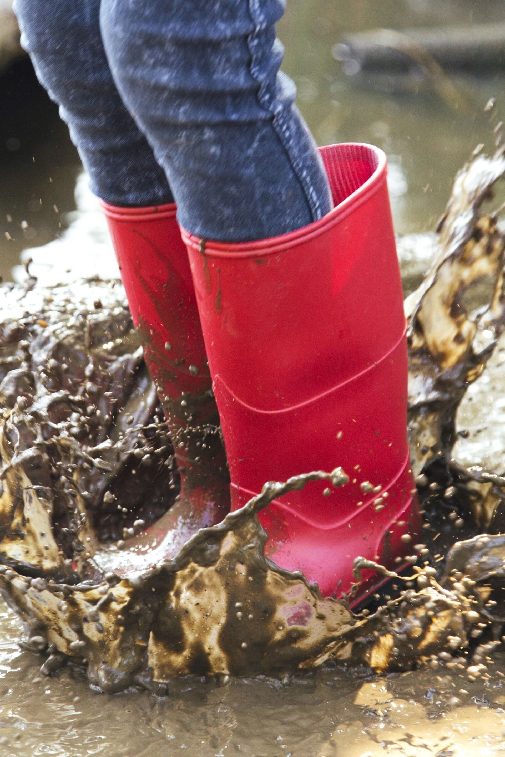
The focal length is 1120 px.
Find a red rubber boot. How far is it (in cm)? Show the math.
Location: (315, 375)
Edges: (322, 152), (330, 591)
Span in pixels = √((330 − 322)² + (591 − 152)²) = 439 px
Actual span ≈ 25.0 cm
Distance = focal length × actual span ÷ span in pixels = 1120 × 25.0 ÷ 439 = 63.8 cm
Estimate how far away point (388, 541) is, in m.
0.681
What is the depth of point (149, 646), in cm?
64.9
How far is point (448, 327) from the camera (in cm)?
76.2
